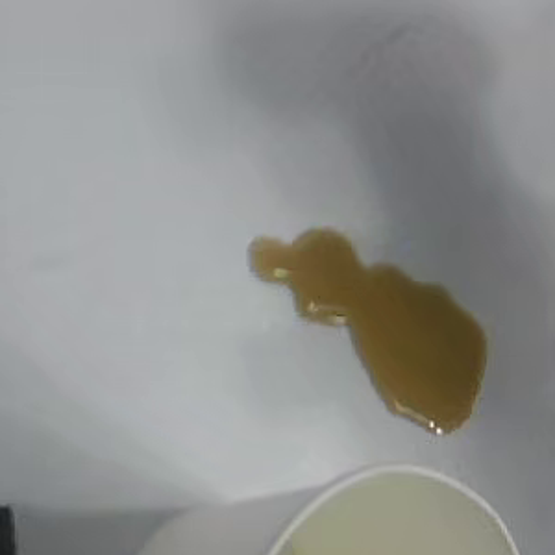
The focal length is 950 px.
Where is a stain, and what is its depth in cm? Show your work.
Pixel: (419, 343)
Opposite edges: (304, 233), (473, 405)
Apparent size = √((473 - 304)² + (405 - 233)²) = 241 px
True size ≈ 7.4 cm
Depth = focal length · true size / apparent size = 950 · 7.4 / 241 = 29.2 cm
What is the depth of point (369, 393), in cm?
27.0
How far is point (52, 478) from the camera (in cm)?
21.5
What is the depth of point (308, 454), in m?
0.256
